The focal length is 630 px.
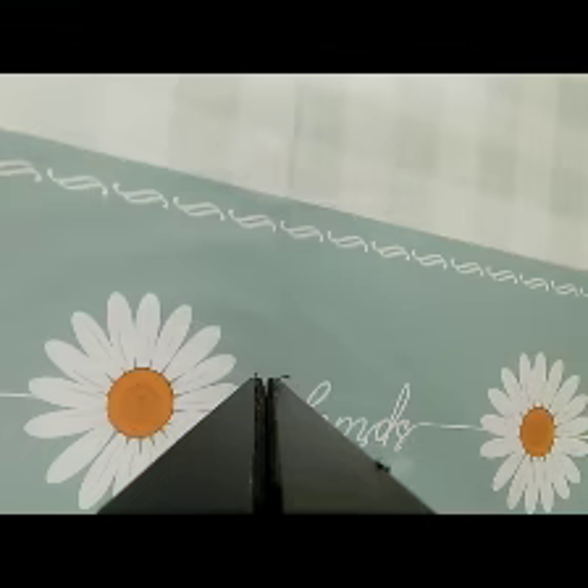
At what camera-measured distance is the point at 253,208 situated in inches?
15.14

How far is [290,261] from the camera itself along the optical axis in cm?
39.5

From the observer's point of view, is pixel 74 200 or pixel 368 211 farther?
pixel 368 211

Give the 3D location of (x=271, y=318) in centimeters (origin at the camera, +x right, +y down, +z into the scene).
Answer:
(-0.1, 0.9, 38.8)

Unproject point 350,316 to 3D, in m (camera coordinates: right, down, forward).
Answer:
(0.050, 0.008, 0.415)

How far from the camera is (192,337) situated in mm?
364

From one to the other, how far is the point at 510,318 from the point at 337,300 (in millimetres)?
158

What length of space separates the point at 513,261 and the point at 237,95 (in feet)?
0.82

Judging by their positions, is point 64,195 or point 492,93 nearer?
point 64,195

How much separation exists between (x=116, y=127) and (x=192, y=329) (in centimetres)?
12.0

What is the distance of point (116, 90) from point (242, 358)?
168mm

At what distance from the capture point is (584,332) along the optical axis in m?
0.52

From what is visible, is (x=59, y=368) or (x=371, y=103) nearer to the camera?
(x=59, y=368)

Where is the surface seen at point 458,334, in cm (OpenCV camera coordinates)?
(13.4, 2.2, 45.7)

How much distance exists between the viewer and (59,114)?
0.33 m

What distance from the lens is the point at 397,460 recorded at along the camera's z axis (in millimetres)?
428

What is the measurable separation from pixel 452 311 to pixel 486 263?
0.163 ft

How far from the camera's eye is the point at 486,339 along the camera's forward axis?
47.0 centimetres

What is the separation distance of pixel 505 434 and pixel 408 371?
105 millimetres

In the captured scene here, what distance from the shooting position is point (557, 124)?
0.51 meters

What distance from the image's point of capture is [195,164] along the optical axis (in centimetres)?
36.8
